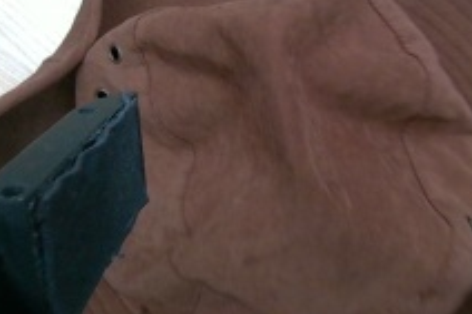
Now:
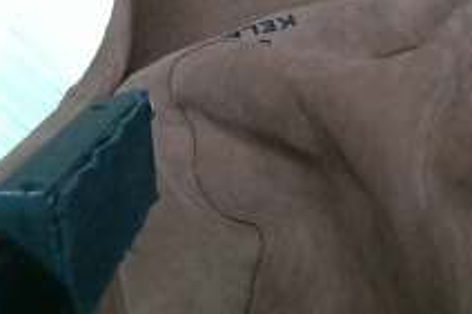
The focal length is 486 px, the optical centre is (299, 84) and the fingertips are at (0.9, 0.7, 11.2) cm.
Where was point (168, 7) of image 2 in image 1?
[123, 5]
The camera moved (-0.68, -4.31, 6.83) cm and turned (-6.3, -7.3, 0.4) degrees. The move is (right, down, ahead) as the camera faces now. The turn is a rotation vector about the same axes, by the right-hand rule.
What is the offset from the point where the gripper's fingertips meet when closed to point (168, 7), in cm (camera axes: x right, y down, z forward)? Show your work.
In image 1: (123, 5)
Lens distortion: small
With the camera's turn undone = (123, 5) rotated by (6.3, 7.3, -0.4) degrees = (186, -46)
Shift in y = -46 - 7 = -53 px
Pixels from centre = -46 - 84 = -130 px
Depth = (focal length * move down - pixels from centre * move ahead) / shift = (486 * (-4.31) - (-130) * 6.83) / (-53) = (-2094.66 - (-887.9)) / (-53) = -1206.76 / (-53) = 22.8 cm
Right of the camera = (x - centre x) * depth / focal length = (168 - 299) * 22.8 / 486 = -6.1 cm
Down from the camera = (y - centre y) * depth / focal length = (7 - 84) * 22.8 / 486 = -3.6 cm
From the fingertips = (right, down, depth) - fingertips = (-6.1, -3.6, 22.8) - (0.9, 0.7, 11.2) = (-7.0, -4.3, 11.6) cm
Would closing now pinch that exact spot? no
